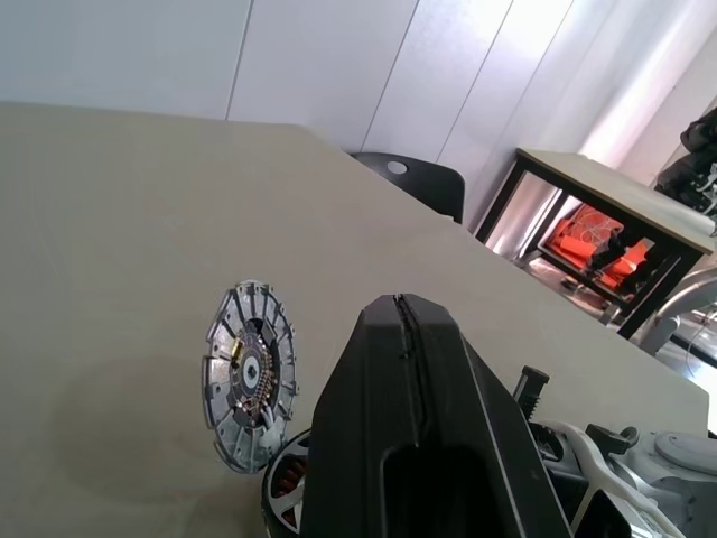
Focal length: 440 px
If you measured from the camera, would point [291, 376] or point [221, 408] be closer? Answer: point [221, 408]
Depth check: is point [560, 31] in front of point [48, 460] from the camera's point of view? Answer: No
the depth at point [350, 344], in mm? Just the number. Answer: 79
Is point [515, 279] nearer to the camera than point [283, 435], or the other way round? Answer: point [283, 435]
Let me check the distance from point [350, 344] to point [560, 31]. Give it in mm. Just the number. Answer: 1526
For the log: distance between point [291, 376] and point [48, 460], in mm? Just the number. Answer: 122
Using depth, how far is point [515, 279] from point [283, 435], in mm? Just the number. Answer: 465
